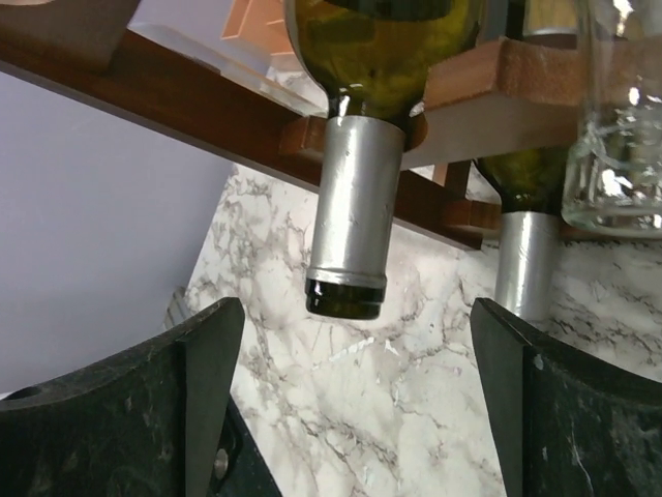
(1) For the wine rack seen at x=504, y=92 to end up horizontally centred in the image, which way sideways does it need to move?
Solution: left
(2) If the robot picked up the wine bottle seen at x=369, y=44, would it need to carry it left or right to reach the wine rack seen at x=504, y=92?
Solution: right
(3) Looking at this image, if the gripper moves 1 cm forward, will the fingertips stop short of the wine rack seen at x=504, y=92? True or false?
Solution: true
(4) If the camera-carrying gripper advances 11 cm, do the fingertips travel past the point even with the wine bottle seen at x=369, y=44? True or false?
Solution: true
